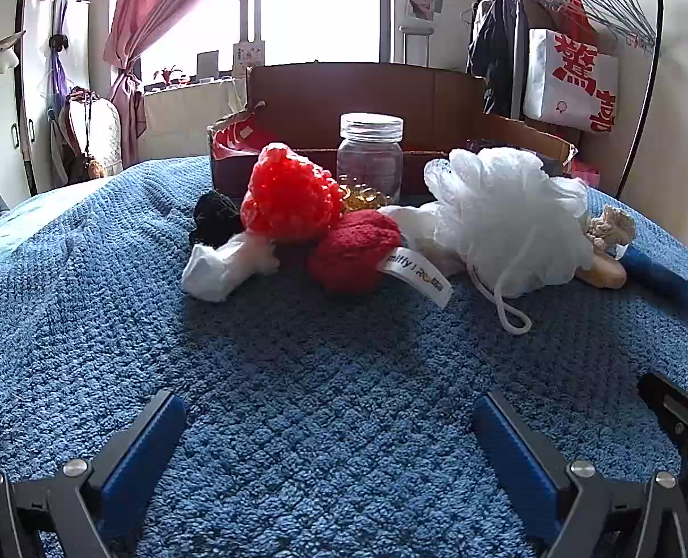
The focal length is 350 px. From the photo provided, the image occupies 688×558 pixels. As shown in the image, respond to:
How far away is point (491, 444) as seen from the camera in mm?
89

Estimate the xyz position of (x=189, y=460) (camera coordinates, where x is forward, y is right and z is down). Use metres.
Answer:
(0.085, -0.045, 0.053)

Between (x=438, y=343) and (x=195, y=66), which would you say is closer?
(x=438, y=343)

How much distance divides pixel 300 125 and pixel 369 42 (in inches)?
67.76

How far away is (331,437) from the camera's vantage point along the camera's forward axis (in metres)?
0.097

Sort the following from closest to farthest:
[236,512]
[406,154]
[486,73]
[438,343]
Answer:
[236,512]
[438,343]
[406,154]
[486,73]

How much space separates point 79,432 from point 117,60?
2.390 metres

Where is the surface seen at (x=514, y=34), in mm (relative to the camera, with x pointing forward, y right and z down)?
(873, 596, -849)

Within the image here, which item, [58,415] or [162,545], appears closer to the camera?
[162,545]

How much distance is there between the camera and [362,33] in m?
1.697

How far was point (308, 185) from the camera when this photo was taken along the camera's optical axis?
163mm

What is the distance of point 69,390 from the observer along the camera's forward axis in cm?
9.9

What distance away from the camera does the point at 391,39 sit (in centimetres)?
165.3

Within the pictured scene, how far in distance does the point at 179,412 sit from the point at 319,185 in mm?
121

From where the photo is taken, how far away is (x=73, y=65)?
127.1 cm

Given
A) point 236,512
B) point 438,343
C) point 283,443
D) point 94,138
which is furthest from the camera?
point 94,138

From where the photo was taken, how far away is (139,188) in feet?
1.087

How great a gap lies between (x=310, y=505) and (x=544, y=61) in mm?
1228

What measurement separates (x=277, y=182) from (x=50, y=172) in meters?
1.920

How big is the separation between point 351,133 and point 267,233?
90 mm

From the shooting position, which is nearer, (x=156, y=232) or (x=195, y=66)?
(x=156, y=232)

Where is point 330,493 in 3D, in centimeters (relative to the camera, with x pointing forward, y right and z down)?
(8.0, -0.3, 5.7)

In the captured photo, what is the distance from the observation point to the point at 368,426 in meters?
0.101
